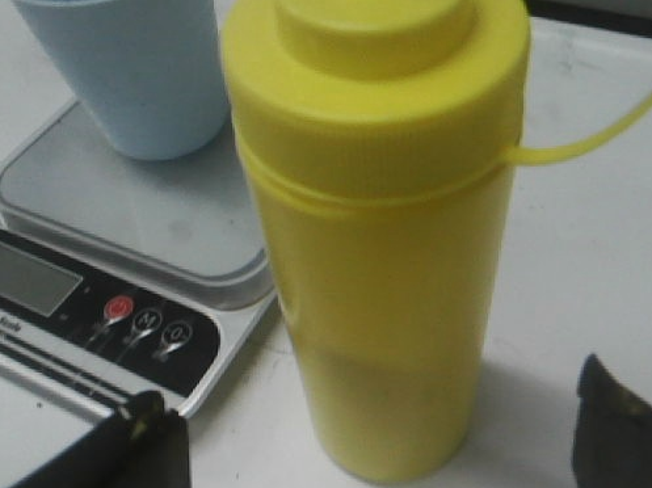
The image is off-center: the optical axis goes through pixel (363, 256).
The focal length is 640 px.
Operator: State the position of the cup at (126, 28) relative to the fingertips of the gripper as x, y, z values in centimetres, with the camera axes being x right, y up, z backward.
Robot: -8.6, 11.2, -11.2
